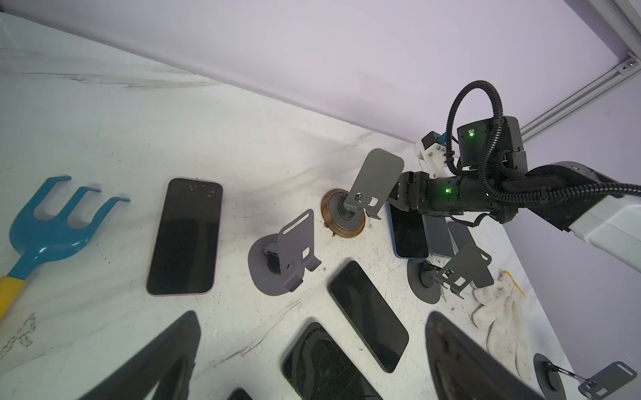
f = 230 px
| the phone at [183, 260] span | 14.4 centimetres |
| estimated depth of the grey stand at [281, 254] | 25.1 centimetres |
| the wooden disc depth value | 39.9 centimetres |
